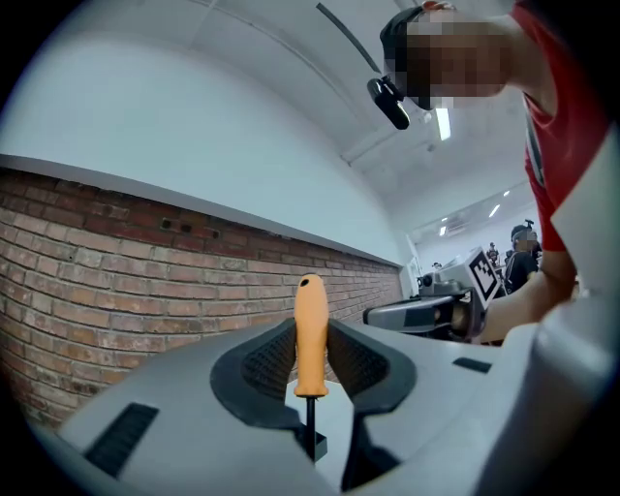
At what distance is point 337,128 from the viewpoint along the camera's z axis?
5.654 feet

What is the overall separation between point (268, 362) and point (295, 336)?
3.5 cm

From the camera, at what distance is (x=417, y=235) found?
496.2 cm

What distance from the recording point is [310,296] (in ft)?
0.392

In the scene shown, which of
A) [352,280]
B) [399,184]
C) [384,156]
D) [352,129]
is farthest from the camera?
[399,184]

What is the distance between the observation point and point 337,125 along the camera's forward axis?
1.681m

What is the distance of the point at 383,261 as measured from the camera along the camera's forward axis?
175.6 centimetres

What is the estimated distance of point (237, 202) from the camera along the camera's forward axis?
514mm

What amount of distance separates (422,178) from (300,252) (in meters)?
3.397

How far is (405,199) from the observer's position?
2784mm

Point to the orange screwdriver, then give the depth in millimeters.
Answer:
(312, 339), 104 millimeters

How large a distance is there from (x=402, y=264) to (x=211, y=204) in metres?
2.976

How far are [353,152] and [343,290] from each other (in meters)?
1.881

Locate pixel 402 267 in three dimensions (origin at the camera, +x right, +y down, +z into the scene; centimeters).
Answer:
(181.6, 37.6, 260.8)

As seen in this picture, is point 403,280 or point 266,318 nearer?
point 266,318

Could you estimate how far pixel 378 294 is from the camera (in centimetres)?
154.9

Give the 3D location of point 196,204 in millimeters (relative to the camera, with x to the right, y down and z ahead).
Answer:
(-410, -158, 435)
